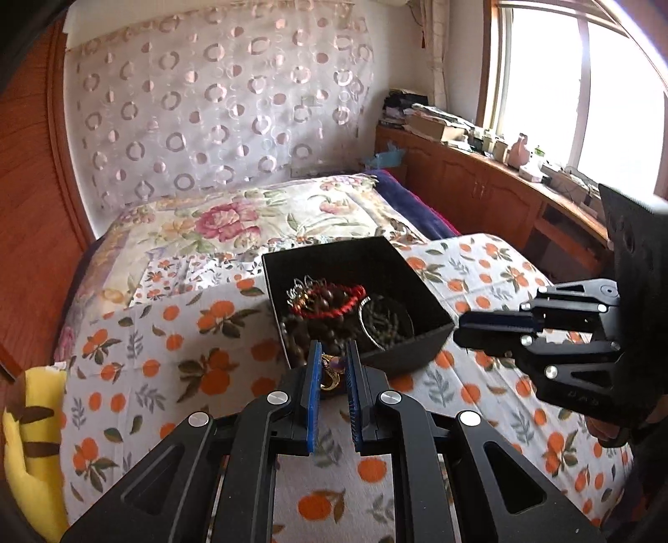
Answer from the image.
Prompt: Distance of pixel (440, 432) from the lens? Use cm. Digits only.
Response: 6.6

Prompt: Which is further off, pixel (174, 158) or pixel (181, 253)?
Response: pixel (174, 158)

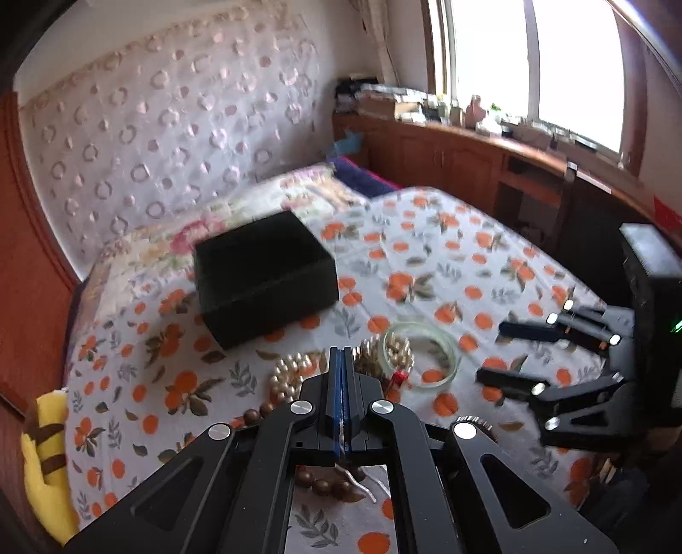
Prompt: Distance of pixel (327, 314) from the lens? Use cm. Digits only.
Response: 26.0

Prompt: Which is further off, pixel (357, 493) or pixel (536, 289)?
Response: pixel (536, 289)

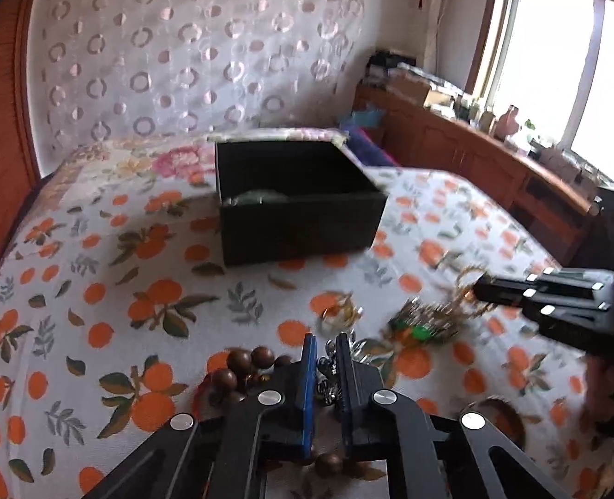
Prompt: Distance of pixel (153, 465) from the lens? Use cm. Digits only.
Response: 4.8

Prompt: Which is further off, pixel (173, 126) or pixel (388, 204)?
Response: pixel (173, 126)

